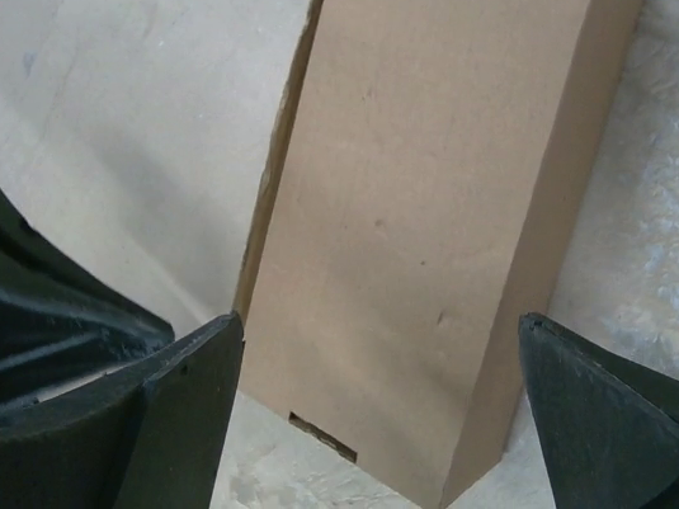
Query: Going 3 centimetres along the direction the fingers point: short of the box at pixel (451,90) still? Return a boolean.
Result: true
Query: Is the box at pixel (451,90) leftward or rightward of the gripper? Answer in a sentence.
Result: The box at pixel (451,90) is positioned to the gripper's right.
